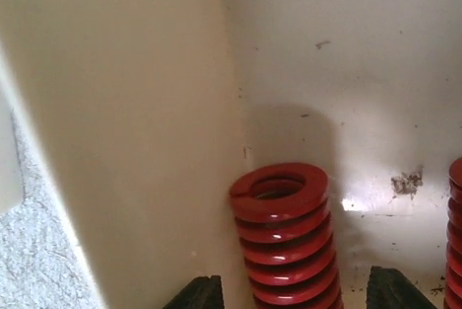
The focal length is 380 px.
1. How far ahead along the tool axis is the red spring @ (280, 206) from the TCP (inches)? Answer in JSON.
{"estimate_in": 0.8}
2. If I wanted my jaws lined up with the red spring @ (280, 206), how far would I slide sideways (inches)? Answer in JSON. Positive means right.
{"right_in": -0.1}
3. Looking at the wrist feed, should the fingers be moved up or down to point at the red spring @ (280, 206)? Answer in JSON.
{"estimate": "up"}
